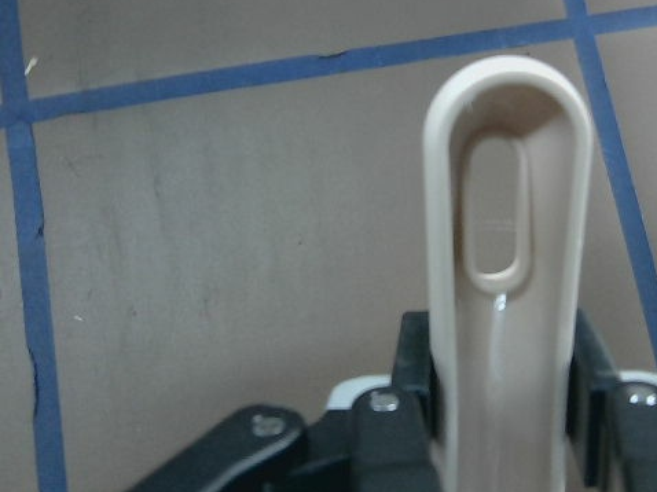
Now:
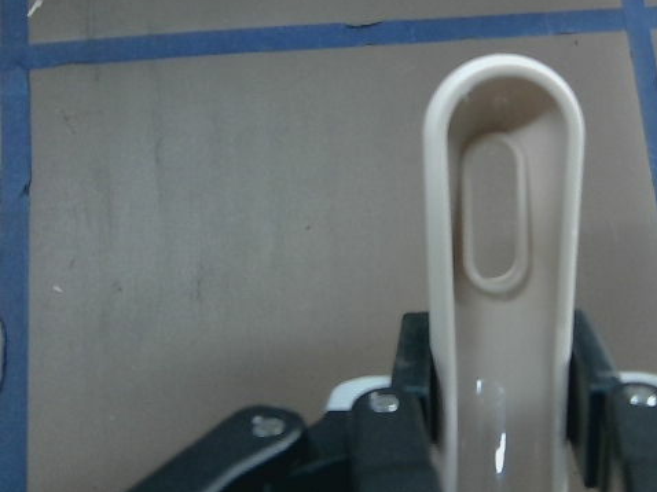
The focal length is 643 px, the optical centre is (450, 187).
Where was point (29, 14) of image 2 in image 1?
[26, 72]
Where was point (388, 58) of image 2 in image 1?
[358, 82]
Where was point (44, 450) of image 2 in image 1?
[80, 464]
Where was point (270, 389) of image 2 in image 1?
[278, 391]
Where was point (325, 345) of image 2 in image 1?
[324, 347]
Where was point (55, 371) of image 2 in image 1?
[83, 393]
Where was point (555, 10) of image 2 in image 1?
[507, 25]
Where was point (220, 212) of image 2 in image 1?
[219, 236]
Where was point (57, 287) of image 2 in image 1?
[77, 318]
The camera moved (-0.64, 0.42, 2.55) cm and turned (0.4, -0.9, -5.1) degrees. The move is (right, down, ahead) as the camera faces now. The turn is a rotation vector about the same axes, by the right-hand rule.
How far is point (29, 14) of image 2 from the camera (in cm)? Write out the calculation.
In image 1: (26, 72)
Lens distortion: small
Without the rotation = (26, 72) rotated by (-0.4, 0.9, 5.1) degrees = (52, 41)
Disparity in y = 41 - 14 = 27 px
Pixels from centre = 41 - 187 = -146 px
Depth = (focal length × move down - pixels from centre × move ahead) / disparity = (643 × 0.42 - (-146) × 2.55) / 27 = (270.06 - (-372.3)) / 27 = 642.36 / 27 = 23.8 cm
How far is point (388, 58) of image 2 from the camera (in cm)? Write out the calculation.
In image 1: (358, 82)
Lens distortion: small
Without the rotation = (358, 82) rotated by (-0.4, 0.9, 5.1) degrees = (378, 80)
Disparity in y = 80 - 58 = 22 px
Pixels from centre = 80 - 187 = -107 px
Depth = (focal length × move down - pixels from centre × move ahead) / disparity = (643 × 0.42 - (-107) × 2.55) / 22 = (270.06 - (-272.85)) / 22 = 542.91 / 22 = 24.7 cm
